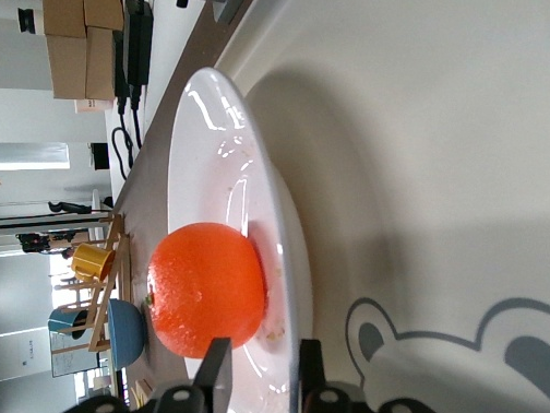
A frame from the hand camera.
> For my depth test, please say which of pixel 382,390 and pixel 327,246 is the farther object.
Pixel 327,246, by depth.
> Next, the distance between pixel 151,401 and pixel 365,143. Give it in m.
About 0.116 meters apart.
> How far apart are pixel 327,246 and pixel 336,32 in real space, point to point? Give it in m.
Straight line: 0.093 meters.
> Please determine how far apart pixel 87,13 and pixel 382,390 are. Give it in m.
Roughly 0.846 meters in a straight line.
